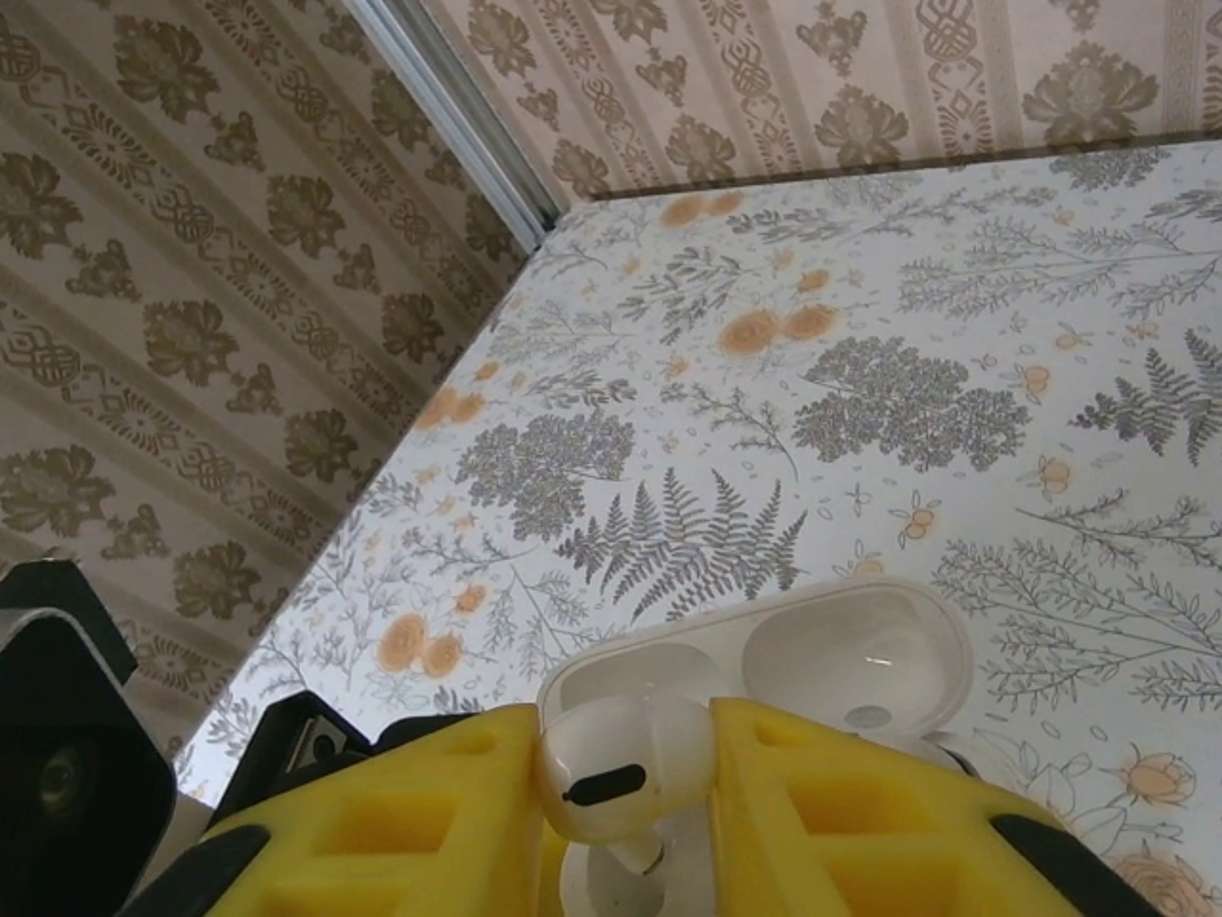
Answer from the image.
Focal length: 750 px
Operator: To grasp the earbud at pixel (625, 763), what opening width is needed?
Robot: 20 mm
